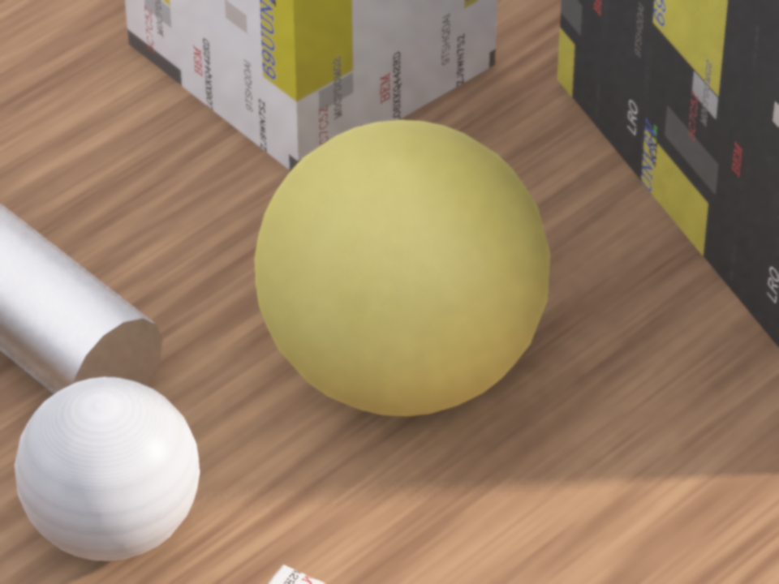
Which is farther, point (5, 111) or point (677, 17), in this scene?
point (5, 111)

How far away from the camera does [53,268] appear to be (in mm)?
690

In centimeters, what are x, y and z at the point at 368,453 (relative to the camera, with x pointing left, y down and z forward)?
(0.5, 3.7, 68.4)

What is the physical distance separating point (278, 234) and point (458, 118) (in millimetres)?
119

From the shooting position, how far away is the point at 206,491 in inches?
26.62

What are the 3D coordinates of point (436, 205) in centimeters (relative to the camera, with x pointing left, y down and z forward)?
(-1.0, -1.9, 65.0)

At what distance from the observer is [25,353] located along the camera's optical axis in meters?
0.69

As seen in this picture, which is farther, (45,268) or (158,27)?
(158,27)

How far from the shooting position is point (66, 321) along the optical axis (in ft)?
2.23

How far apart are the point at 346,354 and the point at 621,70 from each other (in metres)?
0.13

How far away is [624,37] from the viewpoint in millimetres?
732

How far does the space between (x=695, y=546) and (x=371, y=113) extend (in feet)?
0.51

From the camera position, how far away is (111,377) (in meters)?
0.69

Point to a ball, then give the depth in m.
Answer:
[106, 469], 0.634 m

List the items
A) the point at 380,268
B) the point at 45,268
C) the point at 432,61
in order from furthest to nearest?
the point at 432,61, the point at 45,268, the point at 380,268

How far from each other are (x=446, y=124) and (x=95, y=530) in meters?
0.18

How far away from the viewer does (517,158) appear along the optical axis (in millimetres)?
757

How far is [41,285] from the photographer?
0.69 metres
